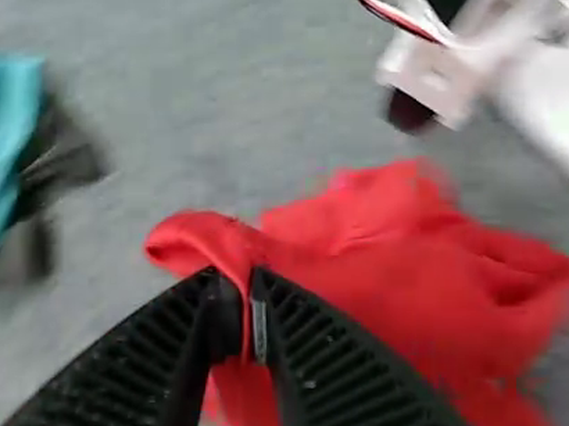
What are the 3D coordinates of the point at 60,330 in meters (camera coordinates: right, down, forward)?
(-0.118, 0.062, 0.335)

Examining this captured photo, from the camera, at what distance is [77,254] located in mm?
353

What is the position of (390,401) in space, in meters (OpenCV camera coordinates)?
(0.015, 0.026, 0.092)

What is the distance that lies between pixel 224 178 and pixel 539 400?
20.4 centimetres

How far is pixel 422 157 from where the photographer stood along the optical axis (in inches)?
15.09

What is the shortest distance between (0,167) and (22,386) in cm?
11.3

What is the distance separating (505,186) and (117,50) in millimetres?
262

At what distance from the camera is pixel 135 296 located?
344 mm

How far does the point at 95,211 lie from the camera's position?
1.195 ft

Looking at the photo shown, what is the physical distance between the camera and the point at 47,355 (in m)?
0.33

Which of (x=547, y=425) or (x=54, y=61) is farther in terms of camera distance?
(x=54, y=61)

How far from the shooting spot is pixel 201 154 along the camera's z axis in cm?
38.1

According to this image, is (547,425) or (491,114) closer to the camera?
(547,425)

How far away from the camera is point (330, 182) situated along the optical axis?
1.228ft

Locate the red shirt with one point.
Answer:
[408, 261]

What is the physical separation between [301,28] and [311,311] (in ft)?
1.12

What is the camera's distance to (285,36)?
421 millimetres
